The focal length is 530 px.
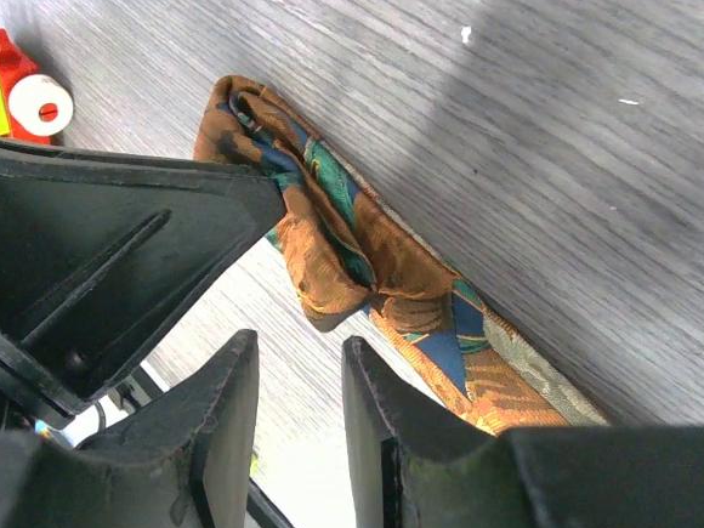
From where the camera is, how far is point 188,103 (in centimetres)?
19.4

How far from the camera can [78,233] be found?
12.5 centimetres

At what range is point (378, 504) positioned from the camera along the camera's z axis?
0.071 meters

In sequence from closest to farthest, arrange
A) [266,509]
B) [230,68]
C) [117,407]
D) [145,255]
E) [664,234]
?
[664,234], [145,255], [230,68], [266,509], [117,407]

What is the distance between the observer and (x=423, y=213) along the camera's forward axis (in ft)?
0.484

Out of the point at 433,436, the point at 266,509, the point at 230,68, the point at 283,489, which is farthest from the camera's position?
the point at 266,509

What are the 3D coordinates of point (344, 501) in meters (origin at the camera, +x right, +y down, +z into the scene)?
(-0.004, 0.117, 0.254)

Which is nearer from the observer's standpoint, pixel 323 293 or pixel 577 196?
pixel 577 196

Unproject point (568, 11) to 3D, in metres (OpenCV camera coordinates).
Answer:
(0.041, -0.048, 0.105)

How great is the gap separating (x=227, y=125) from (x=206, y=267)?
4.2cm

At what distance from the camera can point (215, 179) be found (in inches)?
5.57

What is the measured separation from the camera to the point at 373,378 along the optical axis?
4.11 inches

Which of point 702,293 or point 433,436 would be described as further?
point 702,293

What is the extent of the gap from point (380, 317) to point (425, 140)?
55 mm

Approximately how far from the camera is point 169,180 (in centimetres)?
13.4

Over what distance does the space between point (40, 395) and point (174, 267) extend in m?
0.046

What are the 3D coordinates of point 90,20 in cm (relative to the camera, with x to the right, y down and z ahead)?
(-10.9, -10.2, 21.2)

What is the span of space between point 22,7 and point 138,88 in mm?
97

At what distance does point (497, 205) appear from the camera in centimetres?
13.2

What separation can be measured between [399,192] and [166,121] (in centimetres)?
11.2

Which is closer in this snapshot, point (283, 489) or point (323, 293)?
point (323, 293)

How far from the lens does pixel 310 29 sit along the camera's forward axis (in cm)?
14.5

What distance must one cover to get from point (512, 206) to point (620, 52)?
0.129ft
